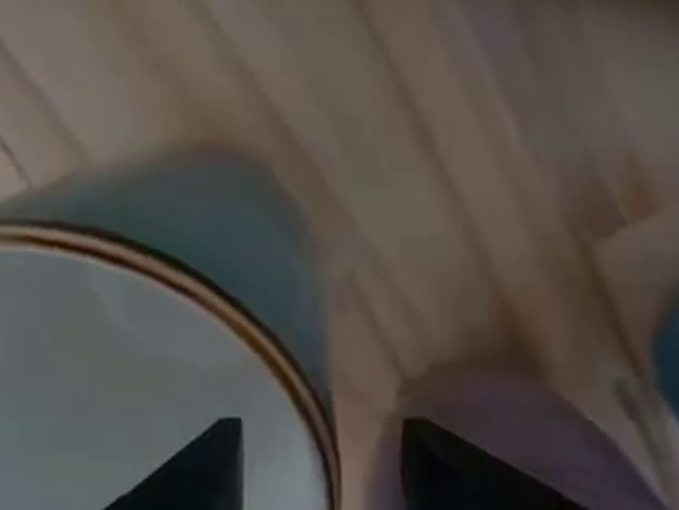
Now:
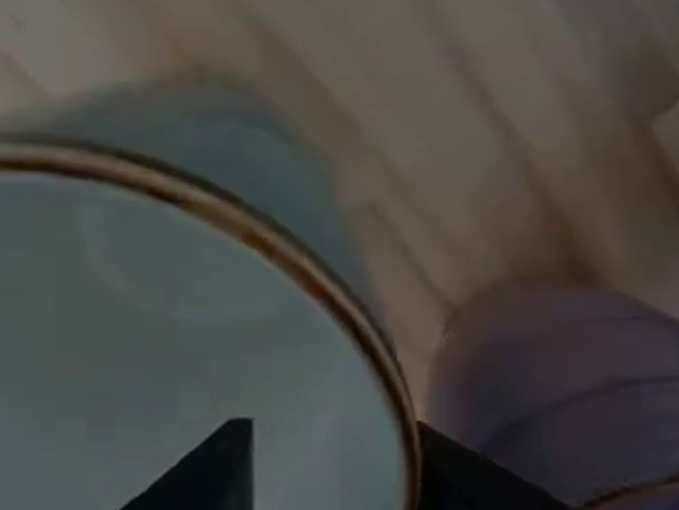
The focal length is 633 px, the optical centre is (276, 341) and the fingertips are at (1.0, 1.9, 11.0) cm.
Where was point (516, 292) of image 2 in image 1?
[464, 373]
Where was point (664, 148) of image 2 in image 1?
[602, 269]
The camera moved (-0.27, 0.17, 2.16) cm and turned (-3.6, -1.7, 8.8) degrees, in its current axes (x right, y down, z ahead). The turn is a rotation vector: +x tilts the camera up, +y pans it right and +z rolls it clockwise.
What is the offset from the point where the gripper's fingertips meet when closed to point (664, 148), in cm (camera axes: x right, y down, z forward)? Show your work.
Same point in image 1: (602, 269)
Lens distortion: small
Without the rotation = (602, 269) rotated by (3.6, 1.7, -8.8) degrees = (612, 175)
Disparity in x = 612 - 664 = -52 px
Pixels from centre = 612 - 276 = 336 px
Depth = (focal length · move right - pixels from centre · move ahead) / disparity = (633 · (-0.27) - 336 · 2.16) / (-52) = (-170.91 - 725.76) / (-52) = -896.67 / (-52) = 17.2 cm
Right of the camera ≈ 10.7 cm
Down from the camera ≈ -5.3 cm
Offset = (right, down, depth) - fingertips = (10.7, -5.3, 17.2) - (1.0, 1.9, 11.0) = (9.7, -7.2, 6.2) cm
Between the fingers? no
